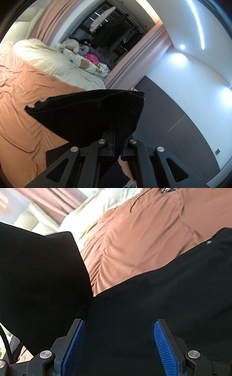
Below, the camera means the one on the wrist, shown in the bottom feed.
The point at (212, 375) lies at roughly 6.0 cm from the camera.
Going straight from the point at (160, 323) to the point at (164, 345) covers 1.9 cm.
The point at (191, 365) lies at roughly 7.0 cm from the camera.
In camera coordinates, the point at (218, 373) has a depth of 6.3 cm.
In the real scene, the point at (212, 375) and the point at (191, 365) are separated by 1.2 cm, point to point.
